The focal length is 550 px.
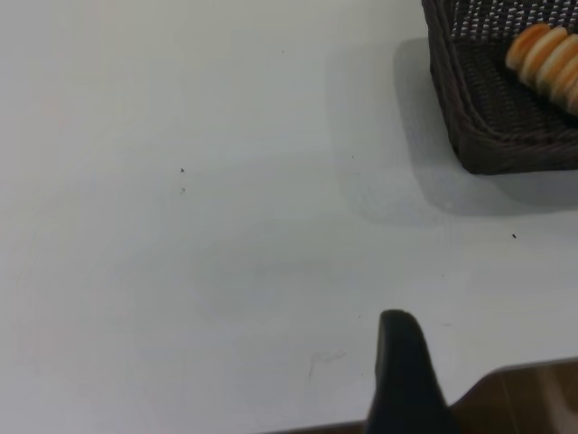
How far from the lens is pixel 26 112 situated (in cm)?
54.0

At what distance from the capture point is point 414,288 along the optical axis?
446 mm

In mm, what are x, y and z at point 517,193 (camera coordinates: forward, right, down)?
(482, 192, -26)

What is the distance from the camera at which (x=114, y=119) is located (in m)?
0.533

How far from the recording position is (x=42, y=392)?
421 mm

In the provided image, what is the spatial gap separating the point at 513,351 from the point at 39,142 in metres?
0.452

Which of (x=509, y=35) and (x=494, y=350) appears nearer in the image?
(x=494, y=350)

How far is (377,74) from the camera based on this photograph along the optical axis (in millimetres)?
545

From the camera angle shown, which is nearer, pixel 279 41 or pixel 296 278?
pixel 296 278

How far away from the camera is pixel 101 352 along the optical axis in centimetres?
43.3

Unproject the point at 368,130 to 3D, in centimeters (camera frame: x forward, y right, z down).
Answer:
(51.7, 6.8, -8.7)

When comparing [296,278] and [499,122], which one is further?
[499,122]

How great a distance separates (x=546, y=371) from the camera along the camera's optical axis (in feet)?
1.357

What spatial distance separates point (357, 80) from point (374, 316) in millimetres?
238

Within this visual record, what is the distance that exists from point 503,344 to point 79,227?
362mm

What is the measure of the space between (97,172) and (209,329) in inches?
7.32

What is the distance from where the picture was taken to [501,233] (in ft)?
1.527
